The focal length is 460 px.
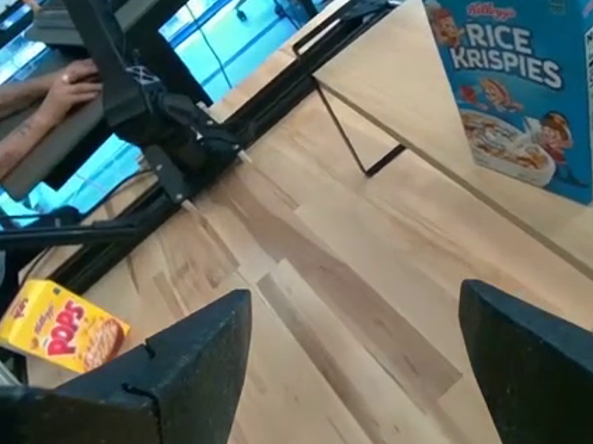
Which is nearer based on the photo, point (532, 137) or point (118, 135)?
point (532, 137)

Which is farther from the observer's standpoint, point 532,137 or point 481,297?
point 532,137

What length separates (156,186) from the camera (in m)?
0.70

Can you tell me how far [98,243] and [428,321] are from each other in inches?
18.62

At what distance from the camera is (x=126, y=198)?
75.6 centimetres

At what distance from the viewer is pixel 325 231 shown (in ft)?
1.68

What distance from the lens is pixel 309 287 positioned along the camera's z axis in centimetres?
47.5

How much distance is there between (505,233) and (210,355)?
0.38m

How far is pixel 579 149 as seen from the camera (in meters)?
0.20

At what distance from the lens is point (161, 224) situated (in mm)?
674

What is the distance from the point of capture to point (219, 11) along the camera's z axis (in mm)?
2901

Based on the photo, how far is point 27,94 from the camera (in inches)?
40.91

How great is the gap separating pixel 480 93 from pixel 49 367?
619 millimetres

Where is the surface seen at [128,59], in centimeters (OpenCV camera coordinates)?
(-21.1, -20.4, 57.4)

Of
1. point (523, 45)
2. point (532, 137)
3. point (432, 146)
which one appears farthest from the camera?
point (432, 146)

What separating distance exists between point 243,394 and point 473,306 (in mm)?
384

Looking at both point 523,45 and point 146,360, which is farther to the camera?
point 523,45

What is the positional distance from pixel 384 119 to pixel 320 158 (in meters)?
0.25

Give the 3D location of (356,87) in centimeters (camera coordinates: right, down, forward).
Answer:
(5.2, -11.5, 38.6)

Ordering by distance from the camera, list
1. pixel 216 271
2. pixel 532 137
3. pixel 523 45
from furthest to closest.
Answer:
pixel 216 271, pixel 532 137, pixel 523 45

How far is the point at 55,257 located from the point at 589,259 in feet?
2.47

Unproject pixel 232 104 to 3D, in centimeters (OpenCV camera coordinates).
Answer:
(-11.1, -20.4, 78.9)

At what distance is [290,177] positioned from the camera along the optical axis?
1.957 ft
